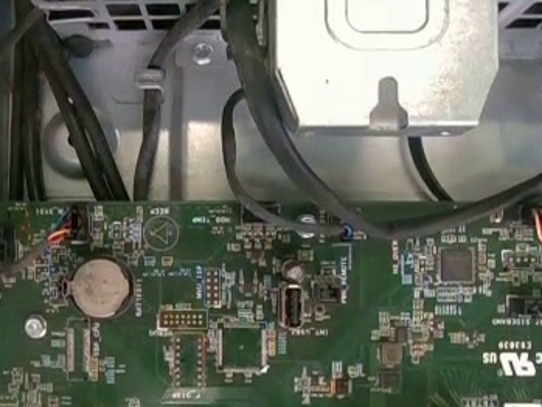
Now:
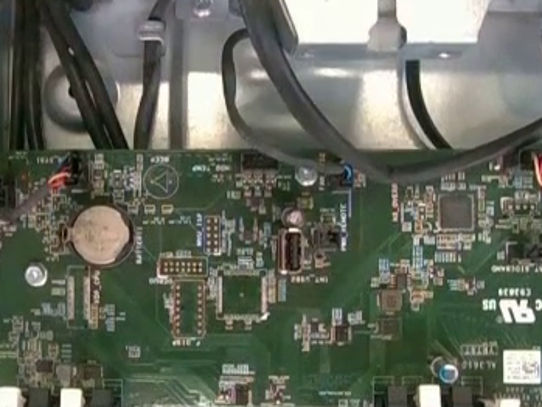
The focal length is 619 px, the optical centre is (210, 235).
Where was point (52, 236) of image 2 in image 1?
[51, 288]
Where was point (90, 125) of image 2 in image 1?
[90, 174]
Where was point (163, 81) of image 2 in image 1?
[163, 128]
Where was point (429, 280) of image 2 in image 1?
[429, 333]
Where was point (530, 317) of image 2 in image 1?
[530, 370]
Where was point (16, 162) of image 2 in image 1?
[15, 213]
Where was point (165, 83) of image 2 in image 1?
[165, 130]
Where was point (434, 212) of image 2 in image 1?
[434, 264]
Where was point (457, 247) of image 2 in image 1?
[457, 300]
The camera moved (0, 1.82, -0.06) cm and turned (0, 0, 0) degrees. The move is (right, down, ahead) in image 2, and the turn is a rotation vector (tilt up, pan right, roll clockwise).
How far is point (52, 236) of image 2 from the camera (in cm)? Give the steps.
Match in image 1: (51, 288)
Lens distortion: small
With the camera's turn undone = (51, 288) rotated by (0, 0, 0) degrees = (51, 288)
Shift in y = 288 - 236 = 52 px
Pixels from centre = 288 - 235 = 53 px
Depth = (focal length * move down - pixels from centre * move ahead) / shift = (619 * 1.82 - 53 * (-0.06)) / 52 = (1126.58 - (-3.18)) / 52 = 1129.76 / 52 = 21.7 cm
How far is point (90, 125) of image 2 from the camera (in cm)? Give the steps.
Match in image 1: (90, 174)
Lens distortion: small
With the camera's turn undone = (90, 174) rotated by (0, 0, 0) degrees = (90, 174)
Shift in y = 174 - 125 = 49 px
Pixels from centre = 174 - 235 = -61 px
Depth = (focal length * move down - pixels from centre * move ahead) / shift = (619 * 1.82 - (-61) * (-0.06)) / 49 = (1126.58 - 3.66) / 49 = 1122.92 / 49 = 22.9 cm
